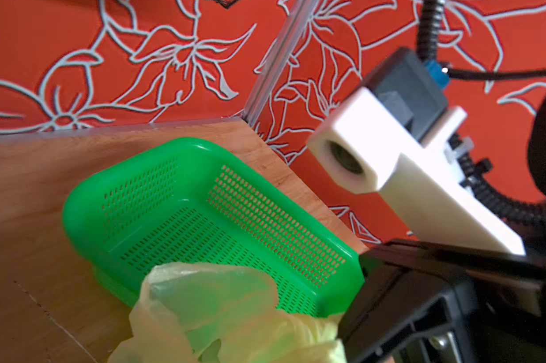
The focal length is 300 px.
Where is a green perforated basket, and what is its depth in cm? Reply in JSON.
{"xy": [182, 204], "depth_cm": 47.5}
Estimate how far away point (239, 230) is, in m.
0.500
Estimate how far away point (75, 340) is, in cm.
29.3
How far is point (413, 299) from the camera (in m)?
0.128
